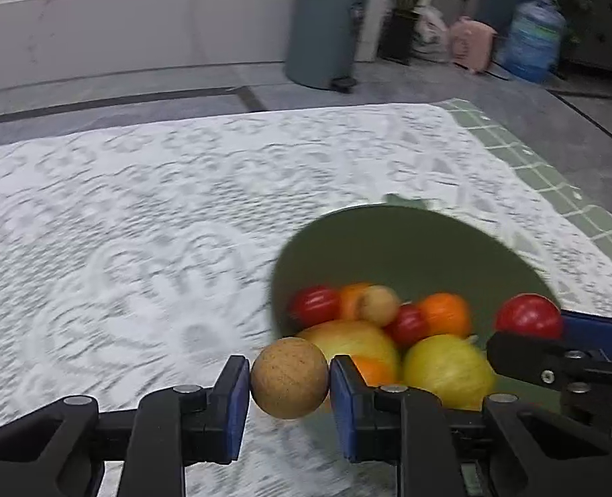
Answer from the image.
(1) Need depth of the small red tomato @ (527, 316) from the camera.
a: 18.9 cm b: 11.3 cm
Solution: a
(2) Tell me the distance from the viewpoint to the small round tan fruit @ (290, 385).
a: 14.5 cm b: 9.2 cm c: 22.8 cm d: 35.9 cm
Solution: a
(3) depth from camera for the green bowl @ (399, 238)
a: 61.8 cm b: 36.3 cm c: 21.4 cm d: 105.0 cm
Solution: b
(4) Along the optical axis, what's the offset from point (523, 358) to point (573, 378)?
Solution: -3.1 cm
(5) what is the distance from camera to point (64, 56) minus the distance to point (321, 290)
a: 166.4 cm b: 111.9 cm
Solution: b
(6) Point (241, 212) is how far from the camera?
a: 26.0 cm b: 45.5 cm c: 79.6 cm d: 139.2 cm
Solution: b
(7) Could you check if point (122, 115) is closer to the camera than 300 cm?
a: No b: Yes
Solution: b
